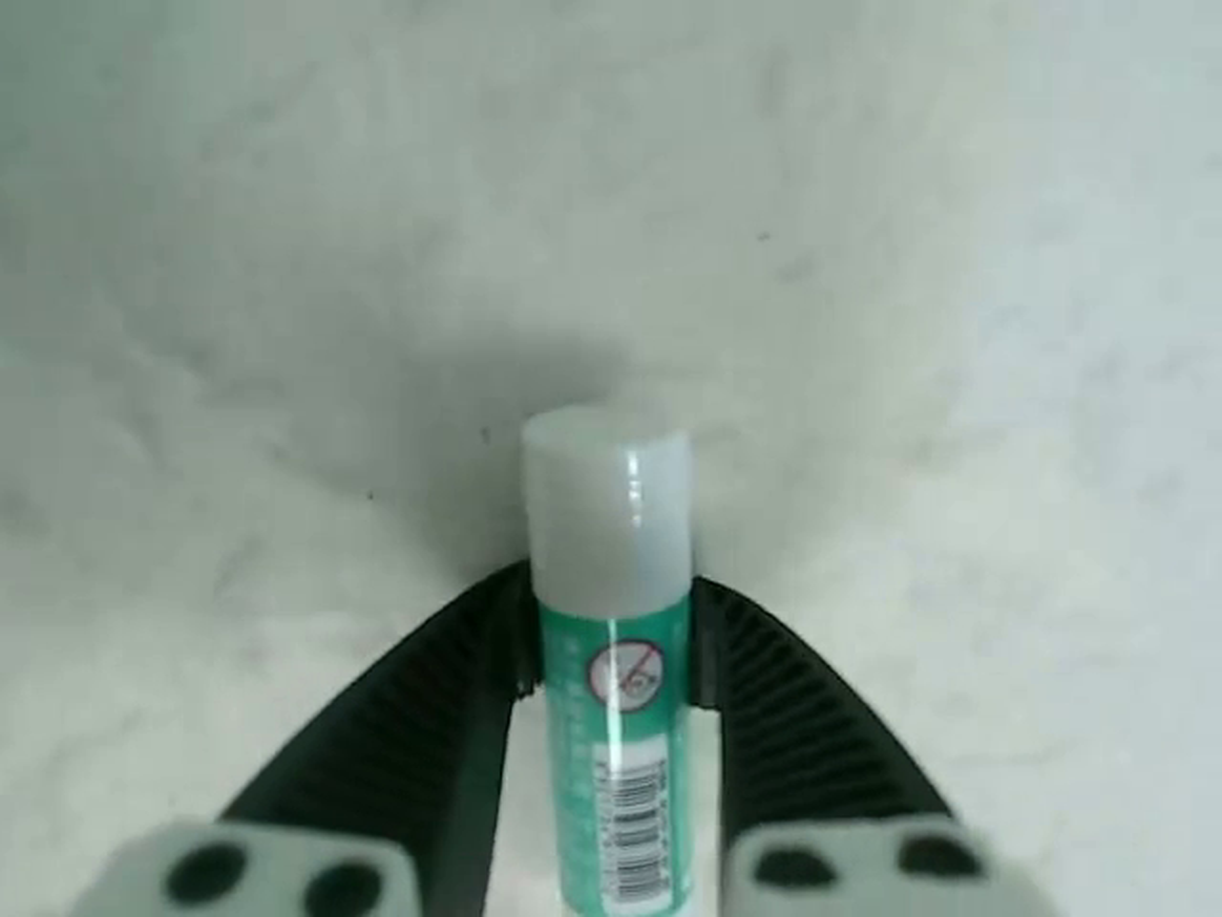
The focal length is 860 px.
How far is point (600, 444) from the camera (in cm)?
11.0
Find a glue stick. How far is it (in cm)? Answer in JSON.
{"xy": [608, 512], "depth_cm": 11.1}
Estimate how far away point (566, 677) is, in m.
0.119
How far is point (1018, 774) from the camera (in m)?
0.158
